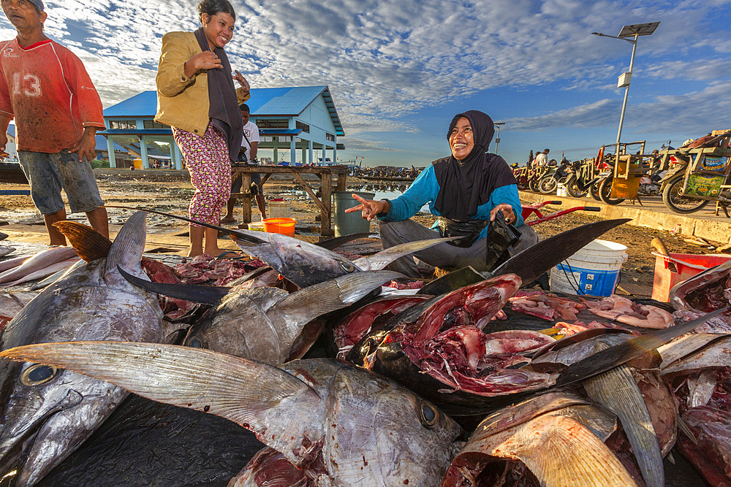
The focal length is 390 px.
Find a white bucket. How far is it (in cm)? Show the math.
Location: (590, 269)
Edges: (550, 288), (626, 253)
Span in the image = sqrt((626 - 550)**2 + (288 - 253)**2) = 84 px
True span ~ 34.0 cm
Depth = focal length * true span / span in the image = 390 * 34.0 / 84 = 157.9 cm
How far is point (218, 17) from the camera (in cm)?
171.5
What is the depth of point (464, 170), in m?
1.955
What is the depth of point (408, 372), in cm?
77.2
